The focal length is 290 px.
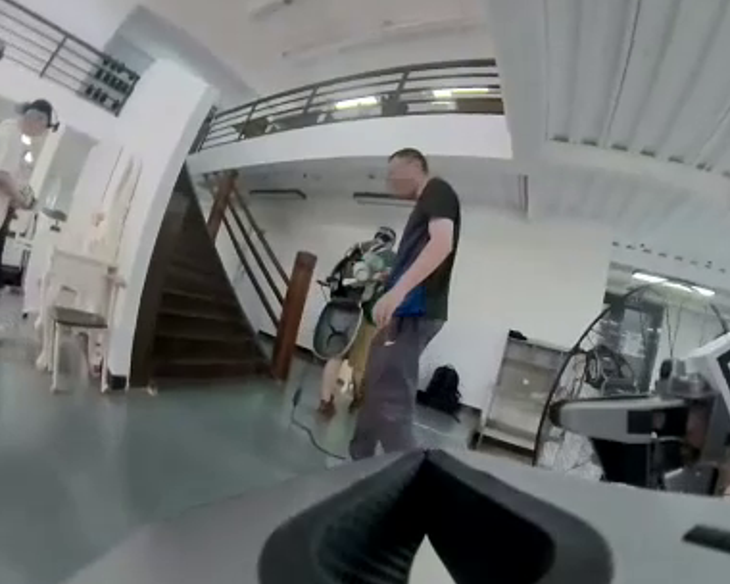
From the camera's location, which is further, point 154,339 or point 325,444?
point 154,339

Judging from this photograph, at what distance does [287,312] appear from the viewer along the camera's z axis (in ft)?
10.166

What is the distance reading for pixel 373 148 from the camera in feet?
9.190

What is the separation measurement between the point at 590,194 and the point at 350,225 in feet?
10.032

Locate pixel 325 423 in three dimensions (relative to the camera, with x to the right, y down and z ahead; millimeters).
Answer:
(-325, 997, 2096)

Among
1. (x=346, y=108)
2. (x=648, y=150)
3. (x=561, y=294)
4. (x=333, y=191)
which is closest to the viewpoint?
(x=648, y=150)

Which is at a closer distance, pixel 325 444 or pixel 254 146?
pixel 325 444

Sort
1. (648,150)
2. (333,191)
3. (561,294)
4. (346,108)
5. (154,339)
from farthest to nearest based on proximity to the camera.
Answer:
(333,191) → (346,108) → (561,294) → (154,339) → (648,150)

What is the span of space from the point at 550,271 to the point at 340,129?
112.60 inches

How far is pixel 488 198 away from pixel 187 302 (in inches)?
134.38

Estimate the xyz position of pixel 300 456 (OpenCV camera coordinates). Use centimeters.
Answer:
(-40.3, 94.3, 154.3)

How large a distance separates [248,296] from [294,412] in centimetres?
270.9

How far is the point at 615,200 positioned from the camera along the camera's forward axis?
2078 mm

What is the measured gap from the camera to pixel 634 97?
1116 millimetres

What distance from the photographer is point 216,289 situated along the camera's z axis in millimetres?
3323

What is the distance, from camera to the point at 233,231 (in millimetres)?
4174

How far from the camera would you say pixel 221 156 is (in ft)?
13.934

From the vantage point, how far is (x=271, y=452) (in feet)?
4.943

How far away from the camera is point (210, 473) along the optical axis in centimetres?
115.8

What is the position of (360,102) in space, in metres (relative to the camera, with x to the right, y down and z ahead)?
(-0.137, -2.445, 3.437)

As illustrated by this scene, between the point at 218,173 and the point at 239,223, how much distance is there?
1039 mm

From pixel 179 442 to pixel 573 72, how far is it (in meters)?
3.050

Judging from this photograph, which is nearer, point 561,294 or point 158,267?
point 158,267
